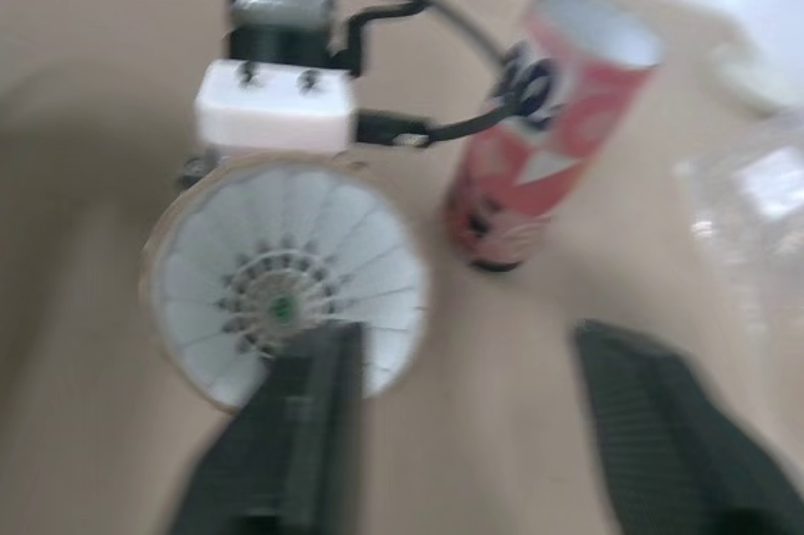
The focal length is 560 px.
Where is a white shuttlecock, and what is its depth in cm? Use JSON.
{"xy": [284, 246], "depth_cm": 15.4}
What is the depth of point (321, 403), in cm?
6.7
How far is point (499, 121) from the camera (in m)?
0.27
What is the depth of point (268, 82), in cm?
17.5
